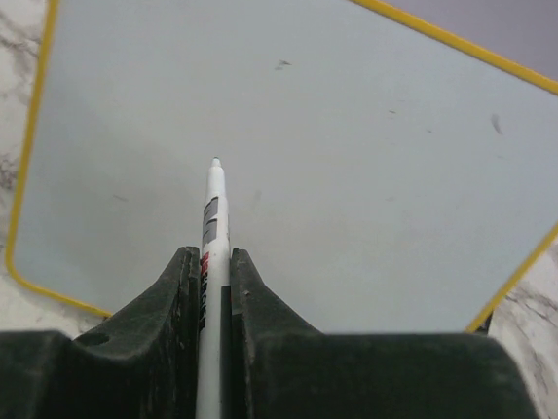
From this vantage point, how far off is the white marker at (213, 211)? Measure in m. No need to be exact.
The distance from the camera to the white marker at (213, 211) is 0.16 metres.
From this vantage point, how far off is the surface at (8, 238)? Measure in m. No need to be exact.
The distance from the camera to the surface at (8, 238) is 0.29 metres.
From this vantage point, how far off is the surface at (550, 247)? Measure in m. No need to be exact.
The distance from the camera to the surface at (550, 247) is 0.56 metres.
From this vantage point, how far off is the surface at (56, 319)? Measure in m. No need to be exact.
The distance from the camera to the surface at (56, 319) is 0.33 metres.
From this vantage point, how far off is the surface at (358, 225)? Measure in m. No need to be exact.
The distance from the camera to the surface at (358, 225) is 0.29 metres.
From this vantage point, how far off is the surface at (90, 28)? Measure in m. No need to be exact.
The distance from the camera to the surface at (90, 28) is 0.23 metres.
